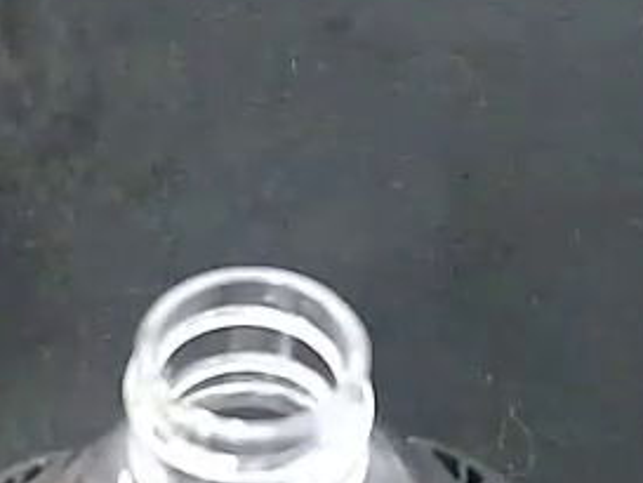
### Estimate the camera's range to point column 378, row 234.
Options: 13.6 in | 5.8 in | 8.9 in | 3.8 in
8.9 in

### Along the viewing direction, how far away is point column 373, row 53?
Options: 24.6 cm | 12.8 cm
24.6 cm

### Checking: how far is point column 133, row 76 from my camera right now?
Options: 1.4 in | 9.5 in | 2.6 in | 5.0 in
9.5 in

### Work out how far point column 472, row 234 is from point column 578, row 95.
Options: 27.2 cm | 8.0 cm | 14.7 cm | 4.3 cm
4.3 cm

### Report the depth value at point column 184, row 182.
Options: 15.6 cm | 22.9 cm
22.9 cm

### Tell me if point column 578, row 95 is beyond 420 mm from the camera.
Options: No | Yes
No

